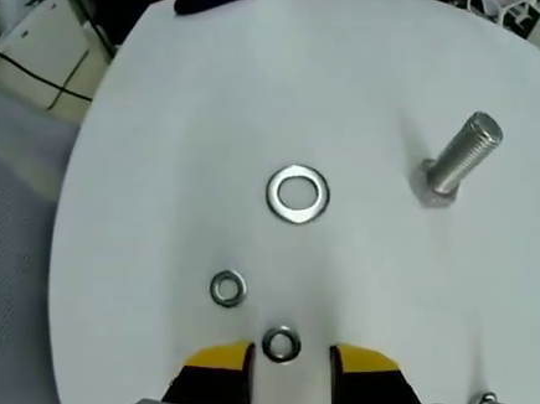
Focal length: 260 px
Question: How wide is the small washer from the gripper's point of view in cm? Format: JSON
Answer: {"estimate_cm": 1.9}

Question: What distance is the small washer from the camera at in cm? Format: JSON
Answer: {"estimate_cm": 12.3}

